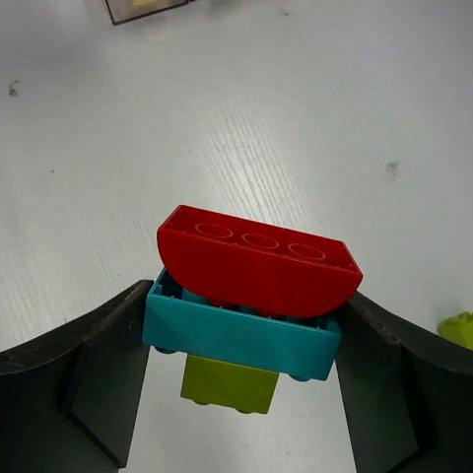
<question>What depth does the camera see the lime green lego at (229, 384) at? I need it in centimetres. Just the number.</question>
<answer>13</answer>
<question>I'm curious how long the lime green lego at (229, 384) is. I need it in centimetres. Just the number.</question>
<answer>3</answer>
